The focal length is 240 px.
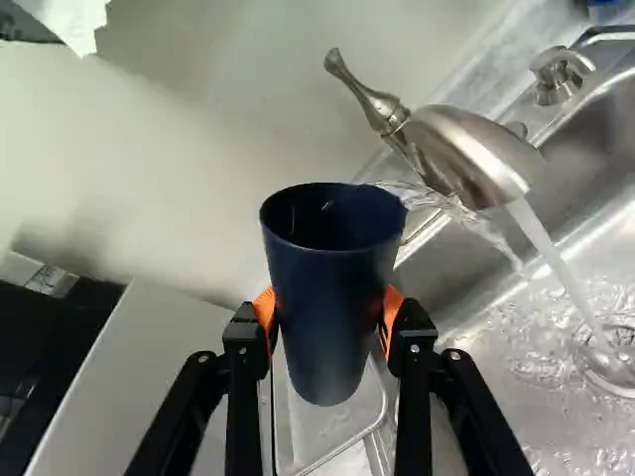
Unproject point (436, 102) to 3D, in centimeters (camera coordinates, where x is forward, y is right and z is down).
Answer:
(39.7, 18.4, -24.5)

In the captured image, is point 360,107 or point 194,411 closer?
point 194,411

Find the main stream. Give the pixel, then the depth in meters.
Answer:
(557, 261), 0.189 meters

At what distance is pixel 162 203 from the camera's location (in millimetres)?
427

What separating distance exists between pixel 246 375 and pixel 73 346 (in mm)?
379

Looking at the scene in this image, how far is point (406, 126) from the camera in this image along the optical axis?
21.9 centimetres

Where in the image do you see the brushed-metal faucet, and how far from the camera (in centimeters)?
(465, 154), 15.7 centimeters

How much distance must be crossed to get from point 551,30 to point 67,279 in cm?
87.1

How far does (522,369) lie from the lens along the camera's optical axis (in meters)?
0.385

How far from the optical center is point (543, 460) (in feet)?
1.047

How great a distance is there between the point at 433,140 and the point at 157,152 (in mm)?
410

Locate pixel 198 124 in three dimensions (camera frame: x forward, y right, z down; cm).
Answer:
(36.8, -19.9, -19.2)

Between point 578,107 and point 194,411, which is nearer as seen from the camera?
point 194,411

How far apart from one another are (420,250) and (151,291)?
486 millimetres

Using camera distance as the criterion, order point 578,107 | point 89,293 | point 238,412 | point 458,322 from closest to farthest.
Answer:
point 238,412, point 578,107, point 89,293, point 458,322

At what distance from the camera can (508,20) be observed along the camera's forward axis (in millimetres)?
348

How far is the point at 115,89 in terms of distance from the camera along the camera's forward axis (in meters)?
0.322

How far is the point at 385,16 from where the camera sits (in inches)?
13.17

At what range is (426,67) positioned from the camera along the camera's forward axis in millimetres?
382

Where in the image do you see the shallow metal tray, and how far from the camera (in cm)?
(322, 432), 36.3 cm
